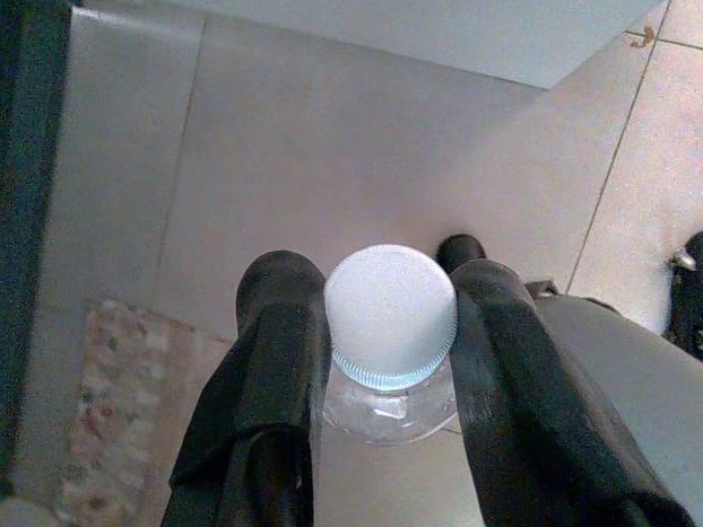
Operator: Find how much deeper pixel (421, 138) is than the white screw cap @ (392, 314) in this image. Give it in centimeters. Digits only.
Robot: 51.1
Operator: So how far away from us is pixel (399, 261) in this picture, in centimeters? Digits only.
Robot: 9.3
Operator: Report the depth value at pixel (297, 102). Give it in centimeters. Digits only.
Robot: 61.7
Operator: Tell me how far it is between the white screw cap @ (392, 314) and pixel (297, 102). Give it in centimeters. Digits only.
Robot: 58.0
Operator: In this image, which is closer: pixel (520, 231) or pixel (142, 388)?
Robot: pixel (520, 231)
Operator: How far off is pixel (682, 165) from pixel (399, 261), in centimeters? Digits only.
Robot: 64.6
